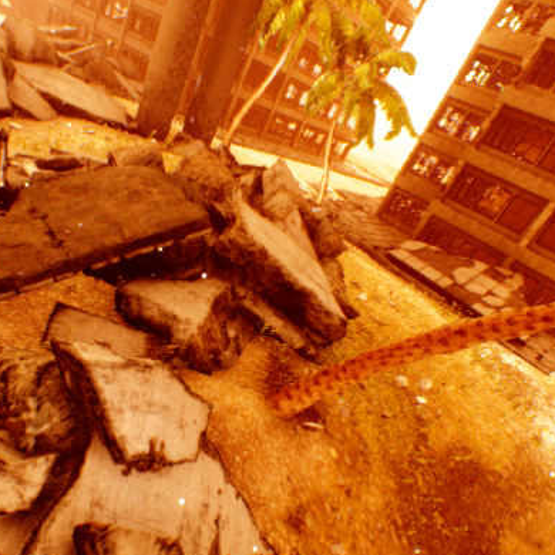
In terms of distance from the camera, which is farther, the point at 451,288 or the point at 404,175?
the point at 404,175

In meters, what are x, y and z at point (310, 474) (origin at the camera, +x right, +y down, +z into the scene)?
(0.52, 3.23, 7.24)

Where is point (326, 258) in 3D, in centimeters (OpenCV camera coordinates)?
(143, -52, 1458)

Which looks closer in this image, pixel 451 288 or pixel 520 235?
pixel 451 288

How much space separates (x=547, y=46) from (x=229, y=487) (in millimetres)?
26819

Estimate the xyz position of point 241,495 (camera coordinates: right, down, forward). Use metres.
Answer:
(-0.44, 2.64, 5.23)

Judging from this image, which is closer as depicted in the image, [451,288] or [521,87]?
[451,288]

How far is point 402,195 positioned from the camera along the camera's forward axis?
33.9m

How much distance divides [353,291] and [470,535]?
7.46 meters

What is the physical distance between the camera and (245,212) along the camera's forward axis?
30.8 ft

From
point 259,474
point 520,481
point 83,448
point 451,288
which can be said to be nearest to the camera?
point 83,448

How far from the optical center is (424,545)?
9.37 m

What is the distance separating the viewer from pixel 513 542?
11.5 metres

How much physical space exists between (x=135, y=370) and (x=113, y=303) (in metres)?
3.56

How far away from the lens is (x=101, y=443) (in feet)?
14.4

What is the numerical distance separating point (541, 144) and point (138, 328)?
38.7 m

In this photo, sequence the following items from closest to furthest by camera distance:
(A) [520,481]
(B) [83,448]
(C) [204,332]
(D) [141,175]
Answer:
(B) [83,448], (C) [204,332], (D) [141,175], (A) [520,481]

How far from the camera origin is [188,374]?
7.02 meters

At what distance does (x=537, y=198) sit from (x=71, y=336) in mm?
24329

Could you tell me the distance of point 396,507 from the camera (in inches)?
350

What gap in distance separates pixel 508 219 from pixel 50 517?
4112cm

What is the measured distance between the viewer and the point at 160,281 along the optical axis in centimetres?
828

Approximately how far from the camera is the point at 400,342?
6.68 meters
